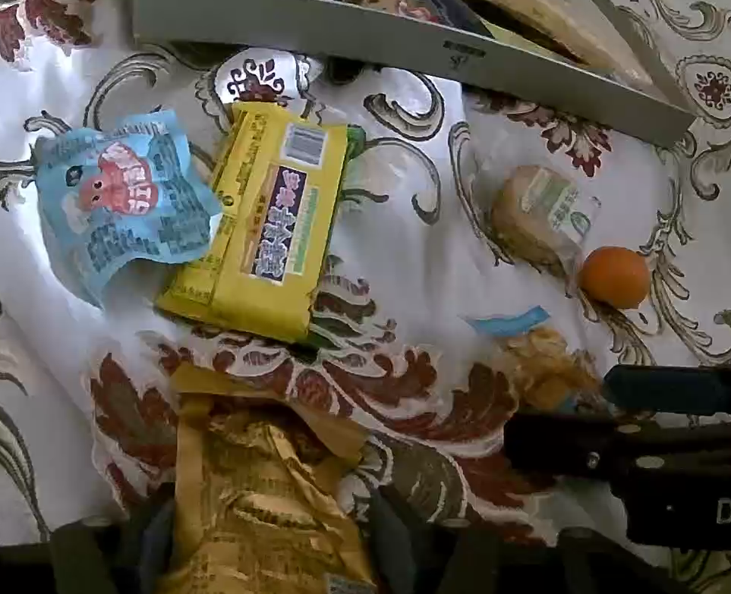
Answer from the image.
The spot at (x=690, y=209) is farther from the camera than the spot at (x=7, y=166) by 6 inches.
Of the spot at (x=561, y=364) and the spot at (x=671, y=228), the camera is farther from the spot at (x=671, y=228).
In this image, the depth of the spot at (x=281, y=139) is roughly 9 inches.
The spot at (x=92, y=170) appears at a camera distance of 8 inches.
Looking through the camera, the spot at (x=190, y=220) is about 8 inches away.
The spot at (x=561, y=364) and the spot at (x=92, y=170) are 8 inches apart.
